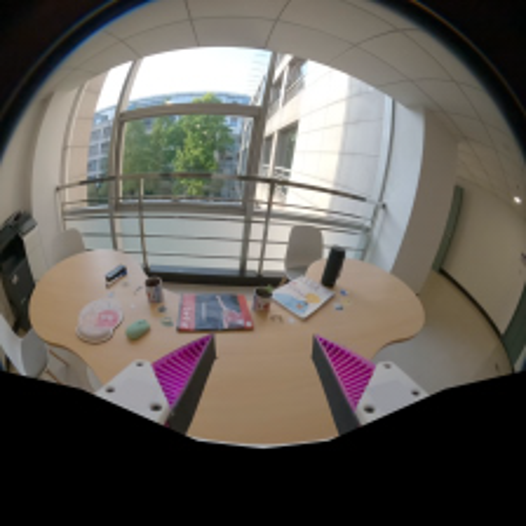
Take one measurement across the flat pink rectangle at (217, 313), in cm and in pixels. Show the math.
Actual size: about 27.5 cm
Endpoints: (179, 313), (250, 313)
Size in pixels = 250 - 179 = 71 px
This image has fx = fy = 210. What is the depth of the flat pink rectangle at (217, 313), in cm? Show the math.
Distance from the camera = focal length * actual size / size in pixels = 210 * 27.5 / 71 = 81.3 cm
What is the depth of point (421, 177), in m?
1.535
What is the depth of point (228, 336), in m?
0.669
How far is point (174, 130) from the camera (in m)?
1.544
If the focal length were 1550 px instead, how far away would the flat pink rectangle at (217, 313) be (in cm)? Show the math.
Distance from the camera = focal length * actual size / size in pixels = 1550 * 27.5 / 71 = 600.4 cm
